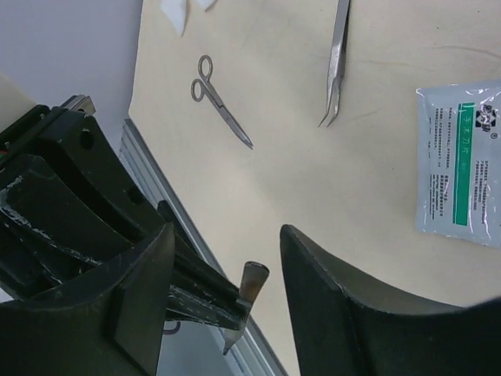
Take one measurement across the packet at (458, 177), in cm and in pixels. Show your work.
Actual size: about 9.0 cm
Edges: (458, 85), (458, 237)
Apparent size = 237 - 85 = 152 px
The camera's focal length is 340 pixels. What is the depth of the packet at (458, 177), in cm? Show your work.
Depth = focal length * actual size / apparent size = 340 * 9.0 / 152 = 20.1 cm
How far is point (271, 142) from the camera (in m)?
0.334
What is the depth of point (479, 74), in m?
0.186
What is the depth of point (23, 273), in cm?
13.6
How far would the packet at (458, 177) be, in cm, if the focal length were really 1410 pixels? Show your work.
Depth = focal length * actual size / apparent size = 1410 * 9.0 / 152 = 83.5 cm
